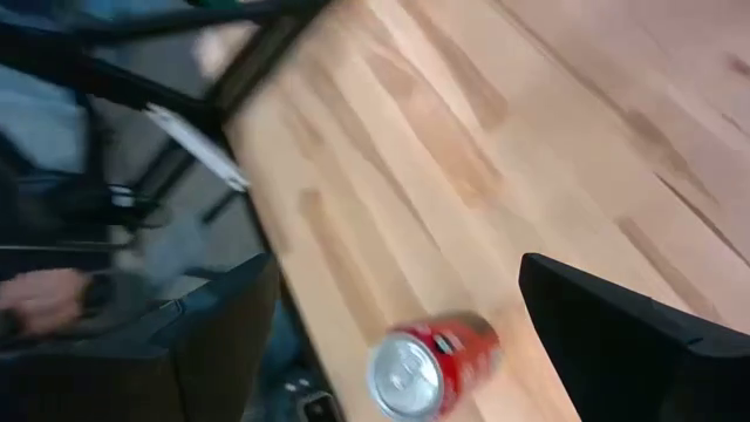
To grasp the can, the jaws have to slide right.
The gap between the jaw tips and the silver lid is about 15.5 cm.
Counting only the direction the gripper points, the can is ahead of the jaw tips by 9.1 cm.
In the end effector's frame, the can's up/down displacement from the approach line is 11.3 cm down.
